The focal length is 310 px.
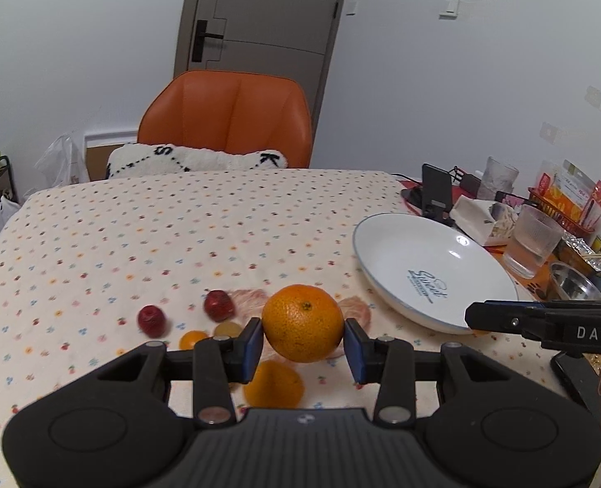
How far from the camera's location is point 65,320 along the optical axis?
200 mm

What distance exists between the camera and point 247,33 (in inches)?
52.40

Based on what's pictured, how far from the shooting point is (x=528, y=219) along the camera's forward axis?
14.60 inches

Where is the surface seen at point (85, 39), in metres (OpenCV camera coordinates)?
(-1.063, -1.015, 0.976)

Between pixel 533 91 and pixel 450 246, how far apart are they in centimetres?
73.9

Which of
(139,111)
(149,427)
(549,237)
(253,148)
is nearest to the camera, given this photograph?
(149,427)

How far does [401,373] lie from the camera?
7.8 centimetres

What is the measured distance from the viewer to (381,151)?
4.385 feet

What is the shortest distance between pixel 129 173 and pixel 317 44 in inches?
55.27

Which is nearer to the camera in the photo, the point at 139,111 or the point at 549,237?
the point at 549,237

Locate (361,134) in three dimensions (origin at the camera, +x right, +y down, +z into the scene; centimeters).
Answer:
(30.2, -54.5, 144.9)

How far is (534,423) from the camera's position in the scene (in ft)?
0.143

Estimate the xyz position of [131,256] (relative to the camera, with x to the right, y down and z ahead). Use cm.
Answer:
(-17.6, 1.2, 28.6)

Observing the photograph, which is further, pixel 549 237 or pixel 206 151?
pixel 206 151

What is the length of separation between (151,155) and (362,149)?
1.064m

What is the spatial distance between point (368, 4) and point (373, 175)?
4.173ft

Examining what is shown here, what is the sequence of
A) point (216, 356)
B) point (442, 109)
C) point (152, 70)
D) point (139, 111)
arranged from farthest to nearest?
point (139, 111)
point (152, 70)
point (442, 109)
point (216, 356)

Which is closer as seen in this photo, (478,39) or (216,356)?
(216,356)

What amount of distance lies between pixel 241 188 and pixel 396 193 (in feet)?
0.967

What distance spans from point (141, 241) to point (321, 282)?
0.663ft

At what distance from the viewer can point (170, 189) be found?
0.423m

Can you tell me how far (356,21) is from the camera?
1.325 metres

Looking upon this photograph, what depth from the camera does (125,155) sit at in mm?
667
